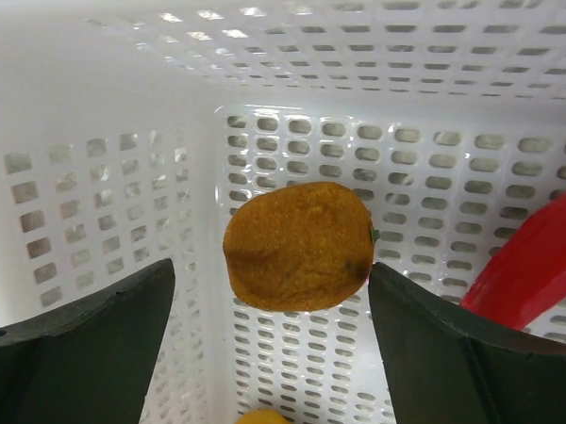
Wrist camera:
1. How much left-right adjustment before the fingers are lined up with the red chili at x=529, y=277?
97mm to the right.
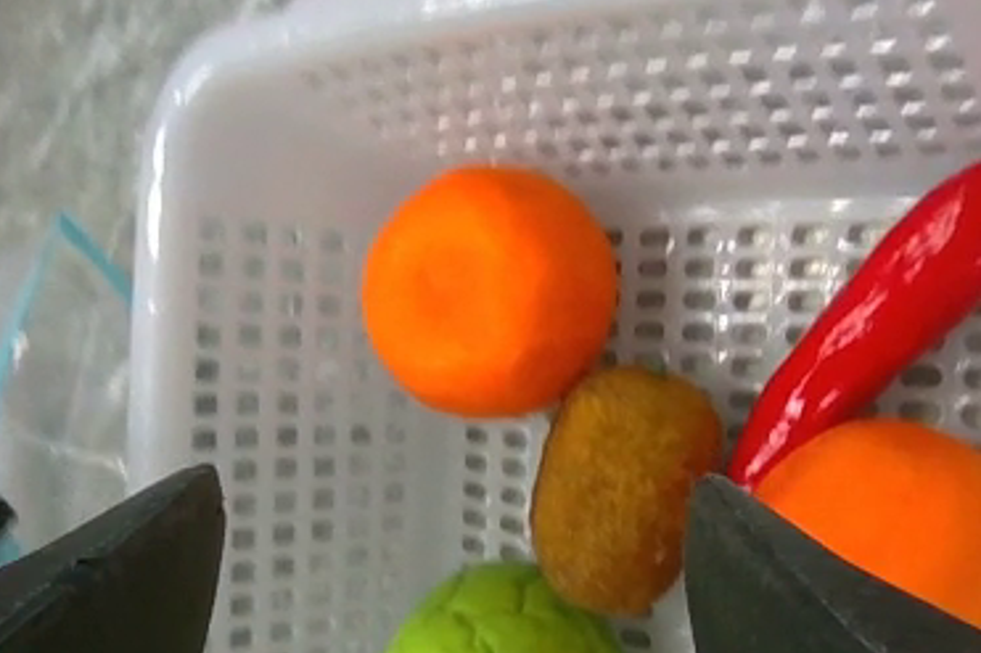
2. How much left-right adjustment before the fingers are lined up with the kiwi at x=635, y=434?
44mm to the right.
